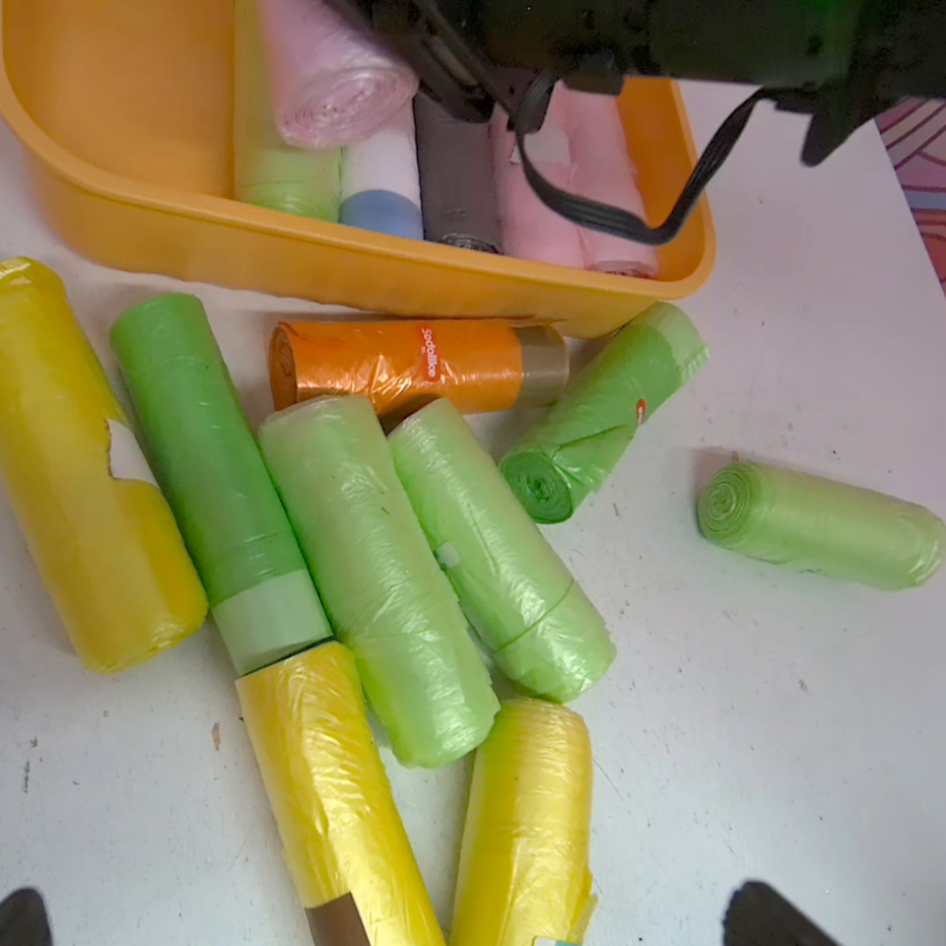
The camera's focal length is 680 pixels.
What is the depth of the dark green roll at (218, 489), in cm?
25.7
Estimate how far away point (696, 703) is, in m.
0.37
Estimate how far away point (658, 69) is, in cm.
19.6
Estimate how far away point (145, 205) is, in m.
0.25
